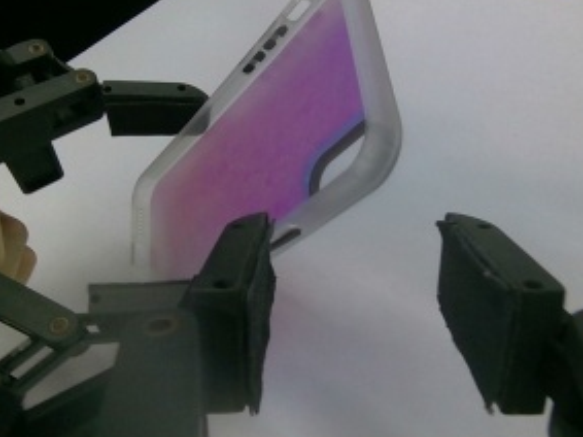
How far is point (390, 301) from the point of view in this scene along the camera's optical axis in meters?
0.216

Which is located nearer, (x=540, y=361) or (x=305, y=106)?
(x=540, y=361)

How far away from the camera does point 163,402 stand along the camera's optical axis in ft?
0.175

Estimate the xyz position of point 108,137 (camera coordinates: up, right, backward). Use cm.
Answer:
(6.6, -14.9, -37.3)

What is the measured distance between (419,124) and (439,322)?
0.134 m

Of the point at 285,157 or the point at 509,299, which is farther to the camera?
the point at 285,157

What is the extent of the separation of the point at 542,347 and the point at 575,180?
19.3cm

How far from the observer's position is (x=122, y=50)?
0.465 metres

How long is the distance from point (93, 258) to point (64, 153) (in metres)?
0.129

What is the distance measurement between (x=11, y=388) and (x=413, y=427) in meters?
0.143

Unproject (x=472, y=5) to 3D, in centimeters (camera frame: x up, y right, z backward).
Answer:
(16.5, 14.1, -33.8)

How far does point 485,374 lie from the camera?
0.261 feet

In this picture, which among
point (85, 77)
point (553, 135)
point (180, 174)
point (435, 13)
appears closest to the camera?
point (85, 77)

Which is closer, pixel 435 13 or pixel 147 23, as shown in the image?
pixel 435 13

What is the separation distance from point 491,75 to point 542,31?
0.054 meters

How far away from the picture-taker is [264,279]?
8.7cm

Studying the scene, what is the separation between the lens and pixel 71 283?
28.6cm

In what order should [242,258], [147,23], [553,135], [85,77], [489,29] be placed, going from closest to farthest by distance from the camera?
[242,258] < [85,77] < [553,135] < [489,29] < [147,23]

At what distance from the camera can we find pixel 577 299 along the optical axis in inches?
7.48

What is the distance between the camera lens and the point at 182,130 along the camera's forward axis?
0.622ft

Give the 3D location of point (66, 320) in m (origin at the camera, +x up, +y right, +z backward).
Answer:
(-0.029, -0.064, -0.131)

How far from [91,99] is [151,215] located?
58 millimetres

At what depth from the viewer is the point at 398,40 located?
1.112 feet
